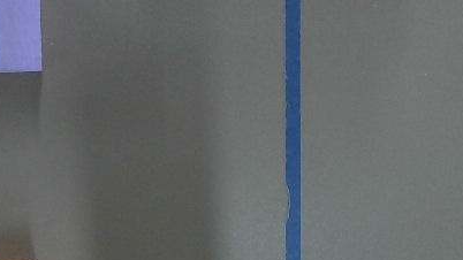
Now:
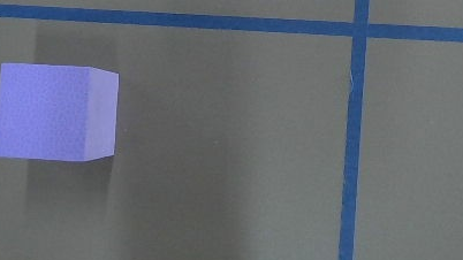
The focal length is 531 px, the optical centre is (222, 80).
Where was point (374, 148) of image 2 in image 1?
[316, 40]
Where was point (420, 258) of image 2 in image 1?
[371, 150]
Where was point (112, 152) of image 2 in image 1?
[39, 67]
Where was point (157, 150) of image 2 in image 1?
[87, 61]
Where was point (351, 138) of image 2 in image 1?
[291, 31]
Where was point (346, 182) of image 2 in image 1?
[288, 78]
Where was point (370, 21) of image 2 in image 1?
out of view
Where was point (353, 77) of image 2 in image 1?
out of view
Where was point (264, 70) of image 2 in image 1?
out of view
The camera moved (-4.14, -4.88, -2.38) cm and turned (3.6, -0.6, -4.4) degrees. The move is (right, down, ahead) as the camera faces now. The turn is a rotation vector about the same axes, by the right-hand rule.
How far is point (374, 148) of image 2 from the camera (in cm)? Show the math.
Same point in image 1: (316, 40)
Lens distortion: small
Without the rotation = (316, 40) rotated by (-3.6, 0.6, 4.4) degrees = (323, 81)
Shift in y = 81 - 148 = -67 px
Pixels from centre = 81 - 80 = 1 px
Depth = (focal length × move down - pixels from centre × move ahead) / shift = (531 × (-4.88) - 1 × (-2.38)) / (-67) = (-2591.28 - (-2.38)) / (-67) = -2588.9 / (-67) = 38.6 cm
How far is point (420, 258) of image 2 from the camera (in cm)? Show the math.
Same point in image 1: (371, 150)
Lens distortion: small
Without the rotation = (371, 150) rotated by (-3.6, 0.6, 4.4) degrees = (372, 196)
Shift in y = 196 - 258 = -62 px
Pixels from centre = 196 - 80 = 116 px
Depth = (focal length × move down - pixels from centre × move ahead) / shift = (531 × (-4.88) - 116 × (-2.38)) / (-62) = (-2591.28 - (-276.08)) / (-62) = -2315.2 / (-62) = 37.3 cm
